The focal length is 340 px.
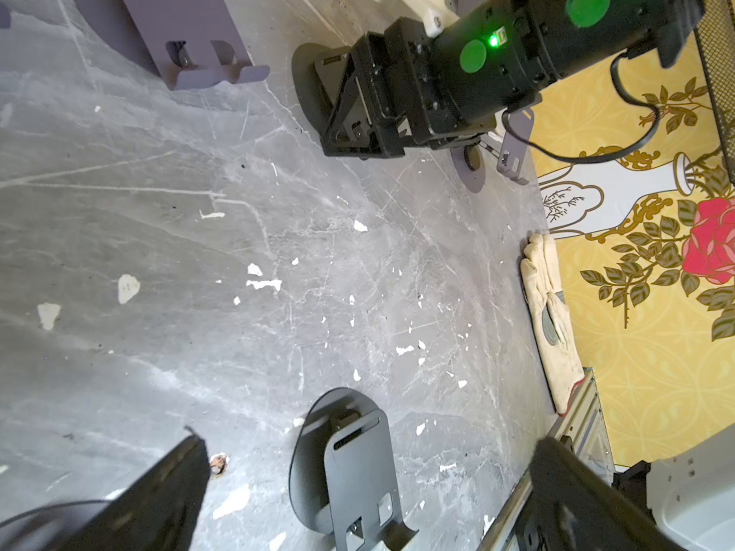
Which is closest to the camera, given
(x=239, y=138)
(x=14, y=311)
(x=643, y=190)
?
(x=14, y=311)

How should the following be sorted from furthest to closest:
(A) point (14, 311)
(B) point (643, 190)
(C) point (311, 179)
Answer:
1. (B) point (643, 190)
2. (C) point (311, 179)
3. (A) point (14, 311)

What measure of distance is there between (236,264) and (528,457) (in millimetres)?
425

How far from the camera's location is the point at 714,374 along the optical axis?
1.834 ft

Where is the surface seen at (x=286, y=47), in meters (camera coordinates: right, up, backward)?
(-0.063, 0.165, -0.253)

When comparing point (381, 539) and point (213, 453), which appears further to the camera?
point (381, 539)

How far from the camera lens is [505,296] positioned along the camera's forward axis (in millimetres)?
454

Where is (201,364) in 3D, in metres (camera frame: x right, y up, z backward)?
(-0.089, -0.045, -0.180)

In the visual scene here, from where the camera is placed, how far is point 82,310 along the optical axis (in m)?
0.149

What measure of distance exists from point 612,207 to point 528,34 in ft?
1.836

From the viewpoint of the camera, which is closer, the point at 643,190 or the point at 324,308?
the point at 324,308

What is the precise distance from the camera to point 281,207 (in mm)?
229

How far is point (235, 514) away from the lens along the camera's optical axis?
0.182m

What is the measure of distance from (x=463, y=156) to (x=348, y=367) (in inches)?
12.01

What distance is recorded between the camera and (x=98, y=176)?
0.160 m

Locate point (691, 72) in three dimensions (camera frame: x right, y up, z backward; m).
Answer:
(0.504, 0.297, -0.516)

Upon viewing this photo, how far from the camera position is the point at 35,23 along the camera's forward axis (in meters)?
0.151

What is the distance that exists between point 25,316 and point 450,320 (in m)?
0.315

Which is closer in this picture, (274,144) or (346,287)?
(274,144)

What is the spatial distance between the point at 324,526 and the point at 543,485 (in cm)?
17.7

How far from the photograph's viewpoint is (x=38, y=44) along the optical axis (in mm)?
150

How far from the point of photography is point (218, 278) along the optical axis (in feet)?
0.633

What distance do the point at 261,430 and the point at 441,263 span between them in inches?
9.21
